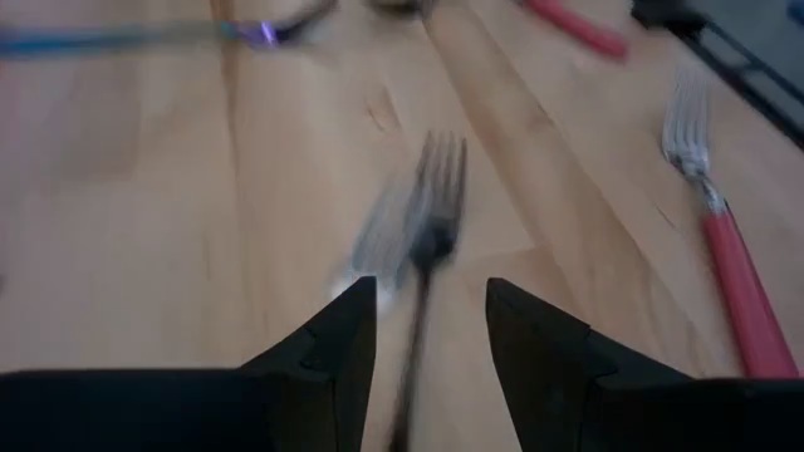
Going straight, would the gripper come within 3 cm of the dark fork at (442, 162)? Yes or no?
Yes.
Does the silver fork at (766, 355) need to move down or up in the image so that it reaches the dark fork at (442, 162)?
Up.
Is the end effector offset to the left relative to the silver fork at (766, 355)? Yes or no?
Yes.
